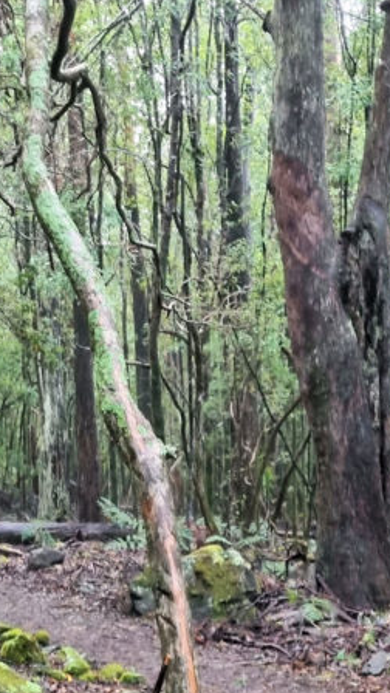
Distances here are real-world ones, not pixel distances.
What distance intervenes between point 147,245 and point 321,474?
5.03 metres

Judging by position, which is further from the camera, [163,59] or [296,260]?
[163,59]

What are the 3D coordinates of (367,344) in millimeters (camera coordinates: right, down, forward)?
(1965, 0, 10670)

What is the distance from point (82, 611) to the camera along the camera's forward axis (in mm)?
10696

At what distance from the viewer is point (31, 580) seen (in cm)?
1268

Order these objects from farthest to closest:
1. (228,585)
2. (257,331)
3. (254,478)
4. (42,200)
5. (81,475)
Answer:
(81,475), (257,331), (254,478), (228,585), (42,200)

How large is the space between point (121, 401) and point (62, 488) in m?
22.2

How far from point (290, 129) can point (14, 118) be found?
328cm

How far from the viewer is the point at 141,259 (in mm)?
15863

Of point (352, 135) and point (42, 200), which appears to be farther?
point (352, 135)

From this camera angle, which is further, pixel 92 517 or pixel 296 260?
pixel 92 517

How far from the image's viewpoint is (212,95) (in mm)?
19141

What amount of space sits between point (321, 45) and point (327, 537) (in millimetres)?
5407

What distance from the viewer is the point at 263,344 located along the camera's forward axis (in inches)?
649

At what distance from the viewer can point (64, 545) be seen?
1486 centimetres

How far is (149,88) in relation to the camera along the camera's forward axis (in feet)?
48.8

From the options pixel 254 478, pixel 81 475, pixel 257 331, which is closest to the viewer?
pixel 254 478

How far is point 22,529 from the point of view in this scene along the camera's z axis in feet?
52.4

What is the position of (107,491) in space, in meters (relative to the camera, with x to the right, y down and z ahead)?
(-2.74, 4.53, 28.30)

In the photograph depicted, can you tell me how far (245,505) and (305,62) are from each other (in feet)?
18.8

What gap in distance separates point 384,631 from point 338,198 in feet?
33.7

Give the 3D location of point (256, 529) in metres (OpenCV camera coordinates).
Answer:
(0.83, 2.51, 12.34)

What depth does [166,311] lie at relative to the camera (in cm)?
1338
